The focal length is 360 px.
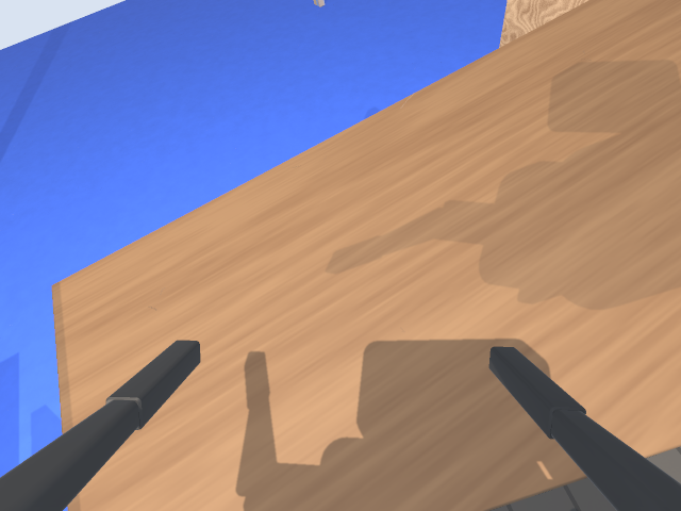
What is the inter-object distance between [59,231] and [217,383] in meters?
1.728

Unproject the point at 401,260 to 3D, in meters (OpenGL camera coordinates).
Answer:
(0.036, -0.003, -0.213)

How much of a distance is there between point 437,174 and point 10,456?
4.411 feet

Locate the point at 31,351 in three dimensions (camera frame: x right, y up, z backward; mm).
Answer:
(-1002, -312, -1163)

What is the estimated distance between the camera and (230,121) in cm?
176.5

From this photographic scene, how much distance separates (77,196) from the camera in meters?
1.625

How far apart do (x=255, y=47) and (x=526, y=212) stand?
244.7 centimetres

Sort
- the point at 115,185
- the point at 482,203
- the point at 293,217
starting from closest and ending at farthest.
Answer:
the point at 482,203
the point at 293,217
the point at 115,185

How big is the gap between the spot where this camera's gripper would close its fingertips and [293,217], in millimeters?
136

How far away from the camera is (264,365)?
0.190 m

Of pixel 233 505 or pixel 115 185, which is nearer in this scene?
pixel 233 505

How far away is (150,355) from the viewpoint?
0.206m

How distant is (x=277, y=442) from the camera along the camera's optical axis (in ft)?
0.548

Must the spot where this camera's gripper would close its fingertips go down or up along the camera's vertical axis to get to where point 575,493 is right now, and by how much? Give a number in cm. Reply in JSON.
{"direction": "down", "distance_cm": 5.3}

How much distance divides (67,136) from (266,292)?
7.801 ft

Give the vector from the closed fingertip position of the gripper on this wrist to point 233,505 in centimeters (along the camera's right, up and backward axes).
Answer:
(-4.8, -7.1, -2.0)

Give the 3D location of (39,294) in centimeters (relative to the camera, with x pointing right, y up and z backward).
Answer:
(-109.5, -14.2, -130.7)

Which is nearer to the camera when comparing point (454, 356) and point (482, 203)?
point (454, 356)

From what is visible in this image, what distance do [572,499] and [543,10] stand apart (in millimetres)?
1375

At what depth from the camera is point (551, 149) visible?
0.244 meters

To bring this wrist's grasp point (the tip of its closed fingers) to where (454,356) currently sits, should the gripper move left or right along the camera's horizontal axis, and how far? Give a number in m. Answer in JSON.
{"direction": "right", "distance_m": 0.054}

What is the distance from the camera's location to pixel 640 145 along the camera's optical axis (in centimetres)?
23.3

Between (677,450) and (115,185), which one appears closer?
(677,450)

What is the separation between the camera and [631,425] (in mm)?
147

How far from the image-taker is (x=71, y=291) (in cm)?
24.6

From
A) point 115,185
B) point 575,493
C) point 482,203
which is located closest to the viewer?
point 575,493

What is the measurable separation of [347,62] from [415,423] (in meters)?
2.063
